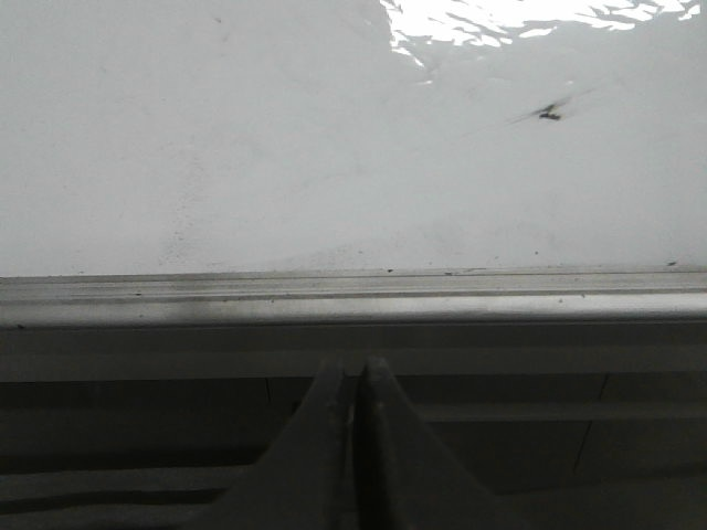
Check: the rail located at (354, 298) nearer than 300 mm to camera? Answer yes or no.
yes
Which of the spot at pixel (508, 327) and the spot at pixel (330, 453) is at the front, depth-wise?
the spot at pixel (330, 453)
depth from camera for the spot at pixel (542, 73)
214 mm
How far is the spot at pixel (143, 300) away from the rail located at (354, 298)?
80 mm
How far away does the spot at pixel (143, 300) sit from the point where this was shot?
206 mm
So is the spot at pixel (41, 51) further from the camera than 100 mm, would you say? Answer yes or no.
yes
How far does the camera sit from the spot at pixel (493, 159)?
211 mm
Determine whether the spot at pixel (35, 144) is positioned at a distance of less than 170 mm from the camera. Answer yes or no.
no
